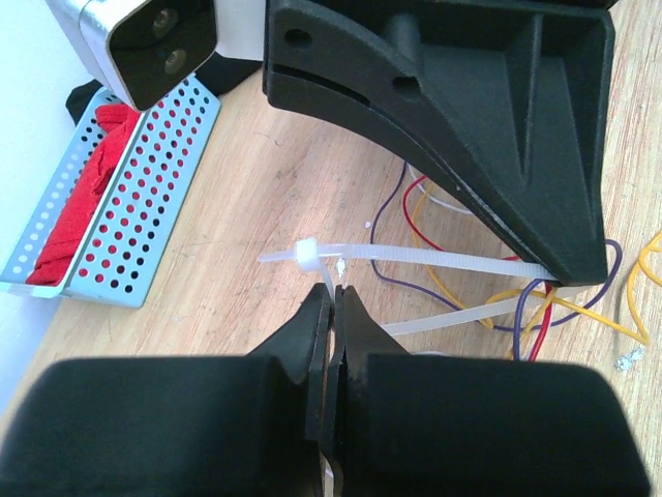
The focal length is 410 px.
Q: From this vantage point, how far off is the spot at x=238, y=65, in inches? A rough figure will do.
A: 19
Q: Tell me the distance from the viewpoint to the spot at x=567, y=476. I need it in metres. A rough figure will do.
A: 0.03
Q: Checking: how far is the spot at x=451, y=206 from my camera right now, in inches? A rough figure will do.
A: 10
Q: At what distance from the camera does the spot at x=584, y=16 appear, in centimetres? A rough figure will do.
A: 11
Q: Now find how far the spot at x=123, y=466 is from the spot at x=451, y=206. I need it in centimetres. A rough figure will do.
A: 24
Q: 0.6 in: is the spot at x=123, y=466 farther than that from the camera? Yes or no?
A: yes
